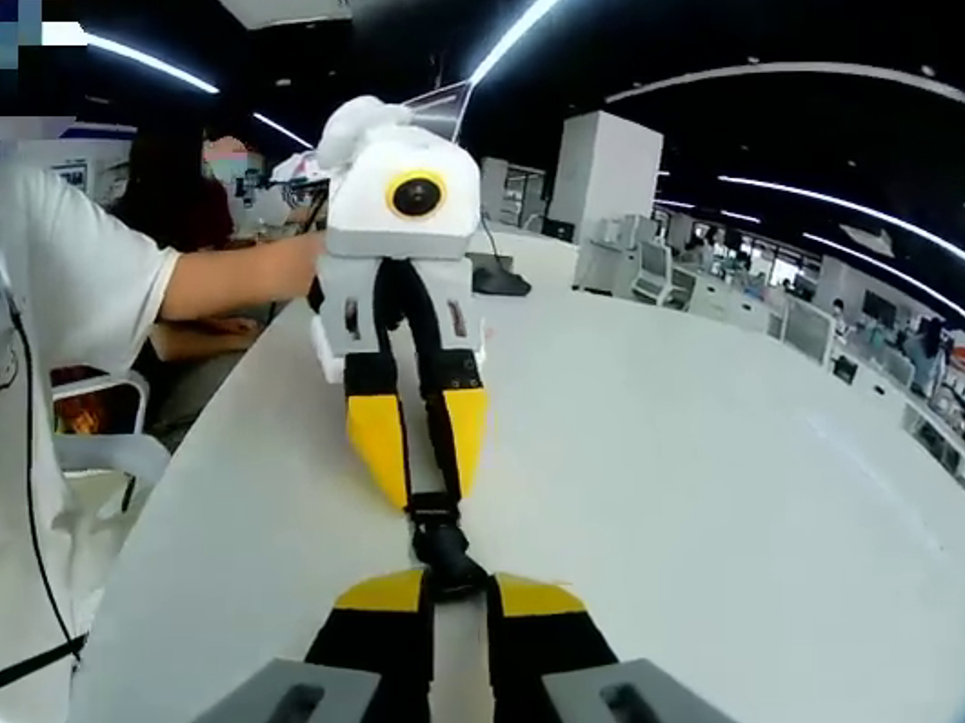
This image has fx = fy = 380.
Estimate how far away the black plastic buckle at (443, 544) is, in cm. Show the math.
Real size: about 1.9 cm
Edge pixels: (417, 556), (464, 536)
Apparent size = sqrt((464 - 417)^2 + (556 - 536)^2) = 51 px
Distance from the camera = focal length * real size / apparent size = 380 * 1.9 / 51 = 14.2 cm
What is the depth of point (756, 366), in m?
0.516
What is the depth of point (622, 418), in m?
0.272
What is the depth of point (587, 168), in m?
3.950
